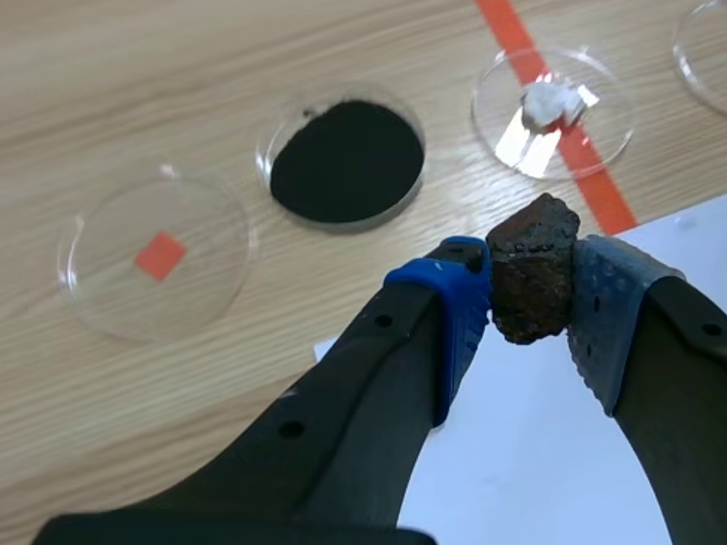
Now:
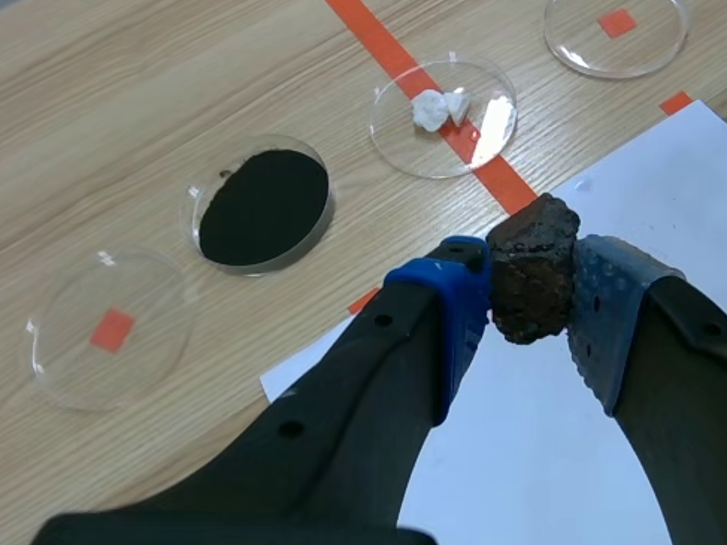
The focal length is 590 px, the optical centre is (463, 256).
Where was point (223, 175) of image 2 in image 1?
[306, 115]
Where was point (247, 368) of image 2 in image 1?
[300, 332]
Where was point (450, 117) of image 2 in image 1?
[563, 115]
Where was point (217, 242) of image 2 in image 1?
[289, 187]
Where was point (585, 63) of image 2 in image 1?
[709, 92]
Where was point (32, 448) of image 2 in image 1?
[54, 364]
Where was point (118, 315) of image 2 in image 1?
[169, 241]
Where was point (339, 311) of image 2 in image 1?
hidden
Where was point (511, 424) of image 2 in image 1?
[570, 459]
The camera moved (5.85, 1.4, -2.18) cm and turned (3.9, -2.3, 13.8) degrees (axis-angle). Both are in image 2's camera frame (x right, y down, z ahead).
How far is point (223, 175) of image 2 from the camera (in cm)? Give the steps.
In image 1: (306, 115)
Lens distortion: small
Corrected for the turn = (306, 115) rotated by (-3.9, 2.3, -13.8) degrees = (309, 195)
Parallax in x = 309 - 223 = 86 px
Pixels from centre = 309 - 463 = -154 px
Depth = (focal length * move right - pixels from centre * move ahead) / parallax = (590 * 5.85 - (-154) * (-2.18)) / 86 = (3451.5 - 335.72) / 86 = 3115.78 / 86 = 36.2 cm
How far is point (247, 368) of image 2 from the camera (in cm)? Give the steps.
In image 1: (300, 332)
Lens distortion: small
Corrected for the turn = (300, 332) rotated by (-3.9, 2.3, -13.8) degrees = (351, 406)
Parallax in x = 351 - 247 = 104 px
Pixels from centre = 351 - 463 = -112 px
Depth = (focal length * move right - pixels from centre * move ahead) / parallax = (590 * 5.85 - (-112) * (-2.18)) / 104 = (3451.5 - 244.16) / 104 = 3207.34 / 104 = 30.8 cm
